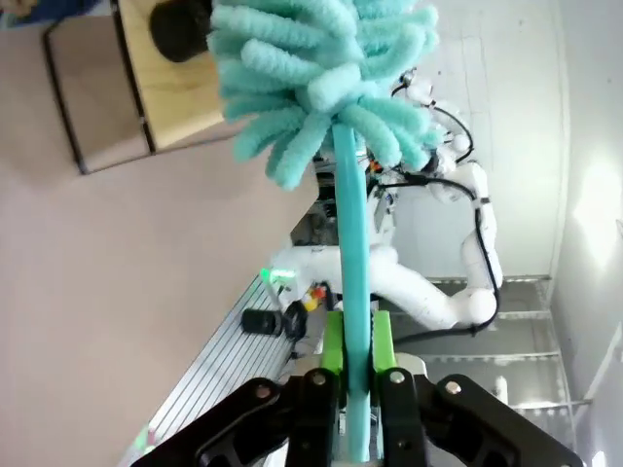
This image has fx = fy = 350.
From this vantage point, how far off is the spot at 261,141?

Roughly 13.6 centimetres from the viewpoint.

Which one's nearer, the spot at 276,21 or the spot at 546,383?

That would be the spot at 276,21.

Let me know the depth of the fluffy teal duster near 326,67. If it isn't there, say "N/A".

I'd estimate 12.0 centimetres.

